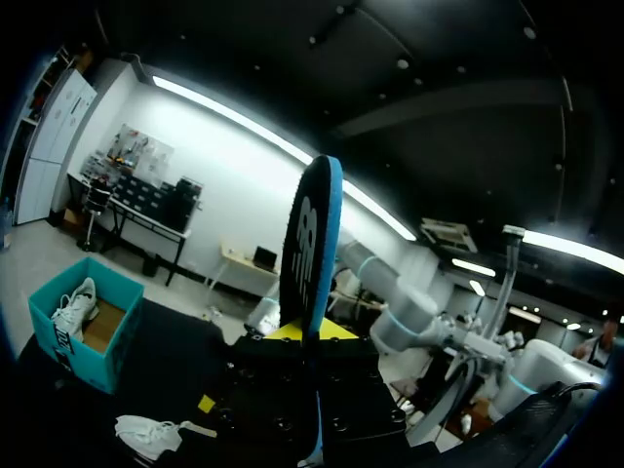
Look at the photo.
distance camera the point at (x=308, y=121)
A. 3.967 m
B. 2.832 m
B
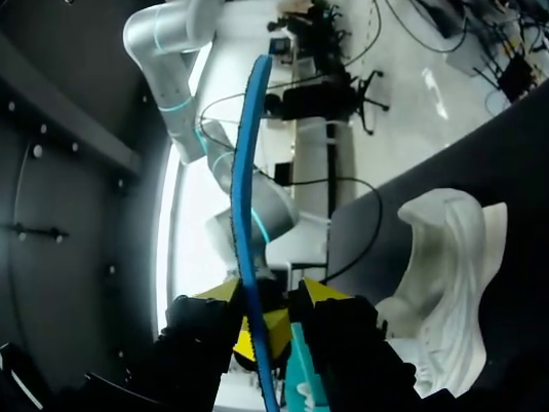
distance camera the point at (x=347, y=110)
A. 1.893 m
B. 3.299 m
A
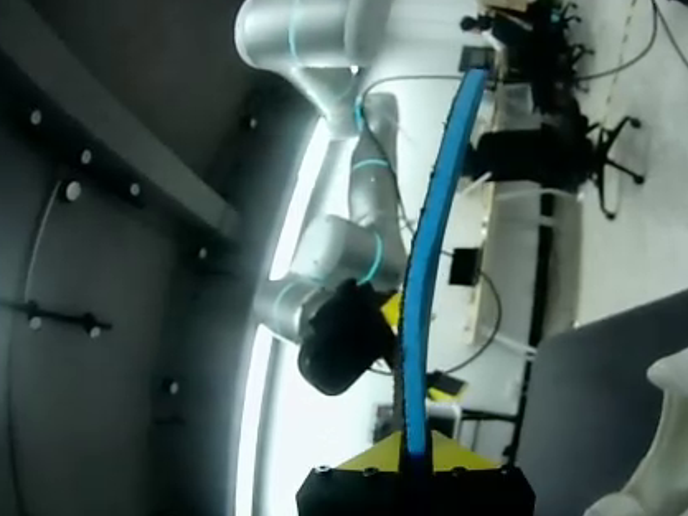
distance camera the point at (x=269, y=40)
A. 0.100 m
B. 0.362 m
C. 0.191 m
B
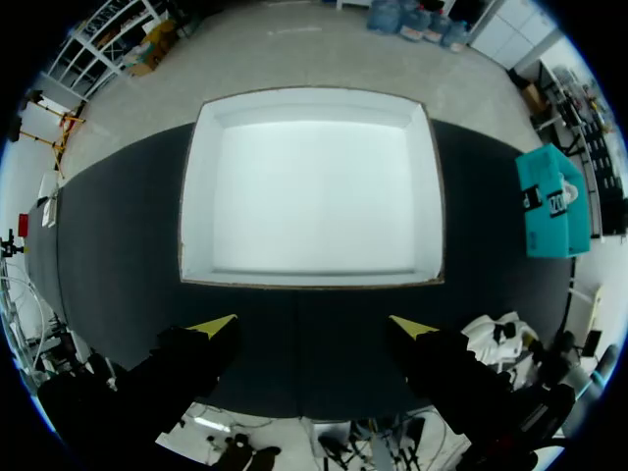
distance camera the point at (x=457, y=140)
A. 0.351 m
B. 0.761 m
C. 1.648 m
A
